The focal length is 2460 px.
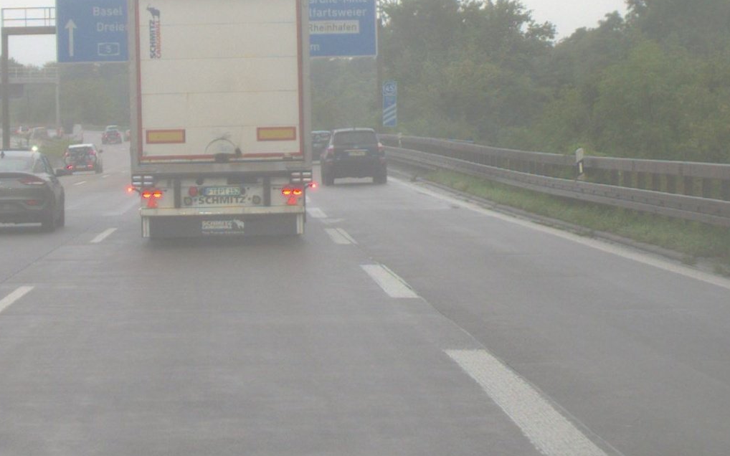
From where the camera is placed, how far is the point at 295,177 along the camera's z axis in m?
34.2

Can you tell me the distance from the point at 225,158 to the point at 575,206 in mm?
10875

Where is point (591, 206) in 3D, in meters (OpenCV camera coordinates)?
(3.92, -0.38, 42.78)

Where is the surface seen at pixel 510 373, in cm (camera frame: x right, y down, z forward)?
(95, 94, 1604)

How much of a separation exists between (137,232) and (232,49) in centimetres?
287

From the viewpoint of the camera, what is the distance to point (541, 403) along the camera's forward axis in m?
14.3

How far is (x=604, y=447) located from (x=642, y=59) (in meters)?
54.6

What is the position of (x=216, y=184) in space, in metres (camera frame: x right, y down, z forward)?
(-2.07, -0.60, 34.21)

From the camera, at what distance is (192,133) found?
34.1 meters

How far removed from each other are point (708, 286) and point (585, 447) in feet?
42.9

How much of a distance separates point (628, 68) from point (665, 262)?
47.6 metres

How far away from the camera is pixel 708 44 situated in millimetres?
65723

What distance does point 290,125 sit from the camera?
34192mm

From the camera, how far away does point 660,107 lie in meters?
65.0

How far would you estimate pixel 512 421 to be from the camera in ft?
43.8

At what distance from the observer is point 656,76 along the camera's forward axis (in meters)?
65.3

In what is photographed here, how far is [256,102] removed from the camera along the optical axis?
1345 inches
